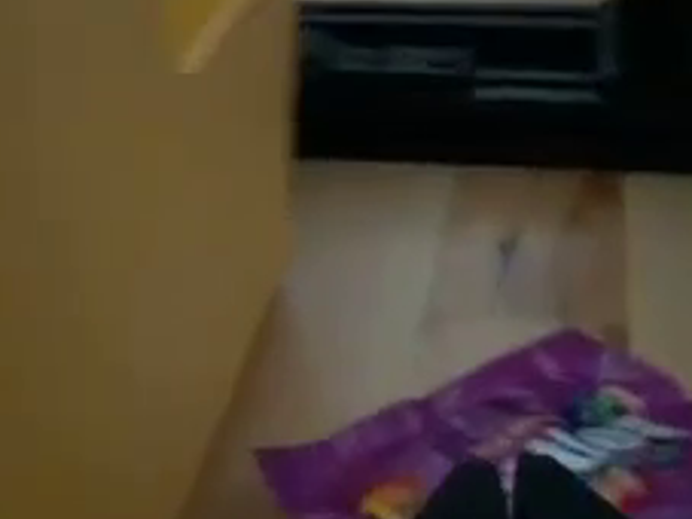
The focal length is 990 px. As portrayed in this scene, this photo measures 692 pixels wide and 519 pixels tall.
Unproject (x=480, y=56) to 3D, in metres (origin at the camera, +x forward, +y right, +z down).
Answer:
(0.286, 0.039, -0.057)

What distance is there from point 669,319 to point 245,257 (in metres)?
0.093

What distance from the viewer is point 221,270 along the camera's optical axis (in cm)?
16.5

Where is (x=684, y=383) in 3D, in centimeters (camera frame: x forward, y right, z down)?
(19.3, 6.7, 2.5)

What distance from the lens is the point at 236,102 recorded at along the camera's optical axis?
0.162 m

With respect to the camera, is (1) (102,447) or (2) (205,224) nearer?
(1) (102,447)

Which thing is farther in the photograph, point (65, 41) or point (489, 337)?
point (489, 337)

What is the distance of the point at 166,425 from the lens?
148 mm

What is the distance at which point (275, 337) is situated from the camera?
0.215 m

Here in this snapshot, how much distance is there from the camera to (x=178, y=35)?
0.425 ft

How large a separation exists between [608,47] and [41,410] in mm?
207

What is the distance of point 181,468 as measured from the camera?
15.8 cm

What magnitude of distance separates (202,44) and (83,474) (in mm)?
60

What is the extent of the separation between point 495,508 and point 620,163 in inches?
7.49

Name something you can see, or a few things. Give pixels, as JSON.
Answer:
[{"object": "loose purple packet", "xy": [577, 459]}]

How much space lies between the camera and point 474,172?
0.891ft

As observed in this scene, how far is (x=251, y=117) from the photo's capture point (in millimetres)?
173

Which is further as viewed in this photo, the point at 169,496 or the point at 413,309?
the point at 413,309
